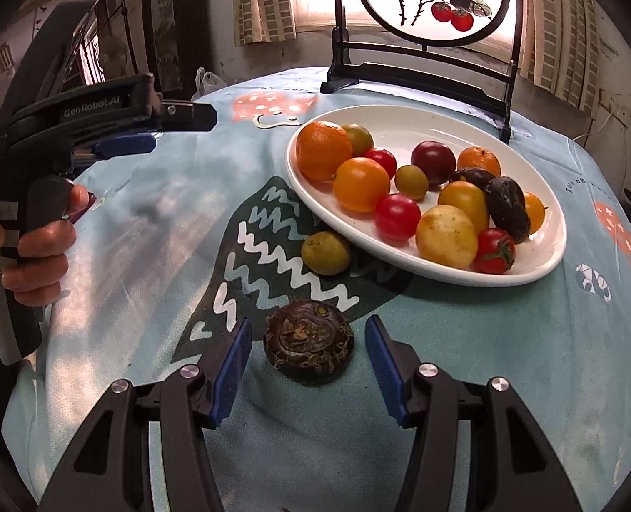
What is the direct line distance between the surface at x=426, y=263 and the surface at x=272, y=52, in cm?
144.4cm

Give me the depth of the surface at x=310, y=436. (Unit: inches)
3.8in

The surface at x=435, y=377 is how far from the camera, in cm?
7.1cm

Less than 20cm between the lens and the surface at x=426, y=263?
yep

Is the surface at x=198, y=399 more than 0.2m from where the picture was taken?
nope

